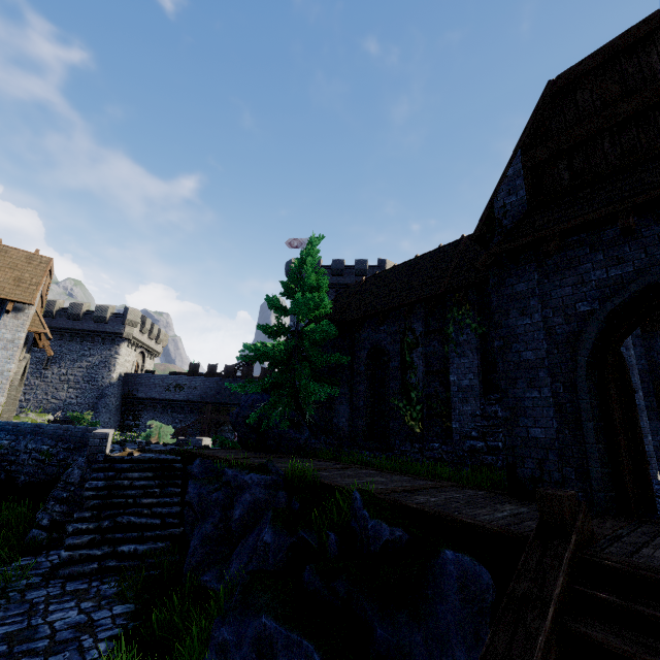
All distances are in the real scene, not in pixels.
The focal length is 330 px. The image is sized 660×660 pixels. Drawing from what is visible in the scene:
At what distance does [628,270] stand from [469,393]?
558cm

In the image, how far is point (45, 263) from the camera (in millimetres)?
17656

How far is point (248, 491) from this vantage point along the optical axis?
6102mm

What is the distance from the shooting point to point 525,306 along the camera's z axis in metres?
6.90

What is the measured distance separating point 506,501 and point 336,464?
527 centimetres

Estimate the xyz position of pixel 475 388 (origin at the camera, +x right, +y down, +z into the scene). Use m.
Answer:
(4.53, 1.81, 10.24)

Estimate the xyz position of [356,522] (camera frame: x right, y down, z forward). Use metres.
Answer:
(0.38, 2.77, 4.75)

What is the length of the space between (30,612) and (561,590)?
25.0 ft

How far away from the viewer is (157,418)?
34938 mm

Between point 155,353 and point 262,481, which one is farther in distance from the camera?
point 155,353

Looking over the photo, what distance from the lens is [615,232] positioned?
6.02 meters

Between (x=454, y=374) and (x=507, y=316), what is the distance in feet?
13.7

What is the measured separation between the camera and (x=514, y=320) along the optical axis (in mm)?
7016

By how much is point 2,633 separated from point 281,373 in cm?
960

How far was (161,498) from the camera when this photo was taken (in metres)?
8.73

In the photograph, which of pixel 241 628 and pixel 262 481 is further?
pixel 262 481

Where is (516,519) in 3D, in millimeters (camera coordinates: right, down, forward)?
(2626, 2670, 4656)

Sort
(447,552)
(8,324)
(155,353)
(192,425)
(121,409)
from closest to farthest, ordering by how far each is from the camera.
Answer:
(447,552)
(8,324)
(192,425)
(121,409)
(155,353)

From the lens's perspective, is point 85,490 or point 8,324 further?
point 8,324

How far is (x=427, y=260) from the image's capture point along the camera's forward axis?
14594mm

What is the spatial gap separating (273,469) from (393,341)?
26.4 ft

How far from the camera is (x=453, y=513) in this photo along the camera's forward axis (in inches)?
189

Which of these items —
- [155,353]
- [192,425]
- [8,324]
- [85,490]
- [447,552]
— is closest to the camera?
[447,552]
